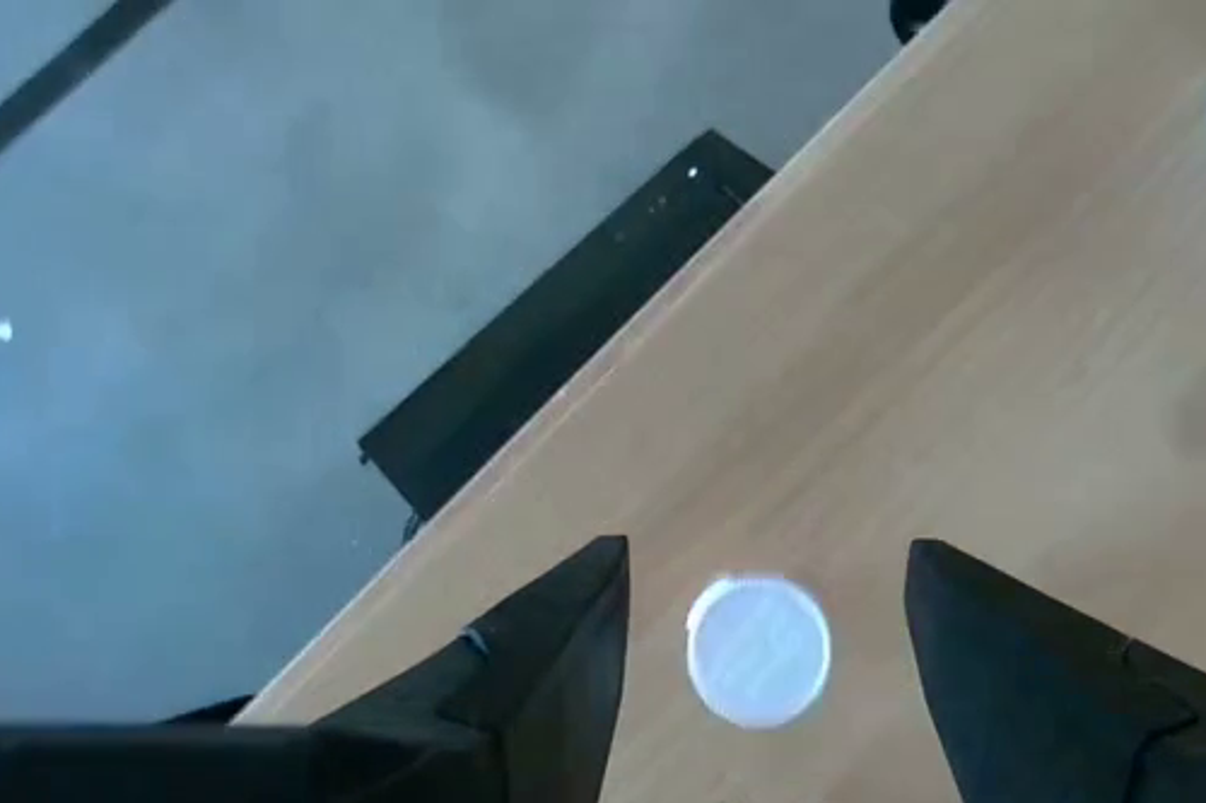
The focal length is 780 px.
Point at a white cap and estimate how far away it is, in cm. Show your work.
Position in the image: (758, 628)
Edges: (759, 575), (759, 727)
Size in the image = 727 - 575 = 152 px
Actual size ~ 2.7 cm
Depth = focal length * actual size / size in the image = 780 * 2.7 / 152 = 13.9 cm
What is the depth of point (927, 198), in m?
0.219
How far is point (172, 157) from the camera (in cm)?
127.7
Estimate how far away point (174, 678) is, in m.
1.164
